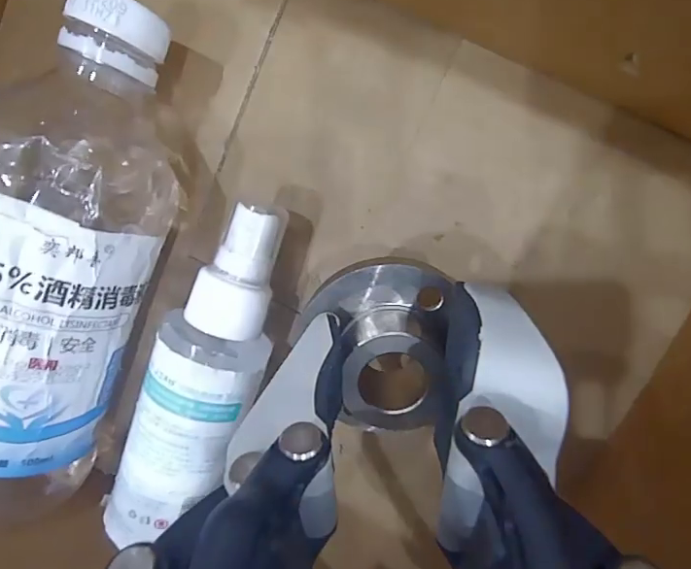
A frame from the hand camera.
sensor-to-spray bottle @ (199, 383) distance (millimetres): 144
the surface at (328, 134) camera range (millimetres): 167
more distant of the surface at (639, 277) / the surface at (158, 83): surface at (158, 83)
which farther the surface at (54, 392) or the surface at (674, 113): surface at (54, 392)
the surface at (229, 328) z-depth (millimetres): 147
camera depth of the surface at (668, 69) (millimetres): 105
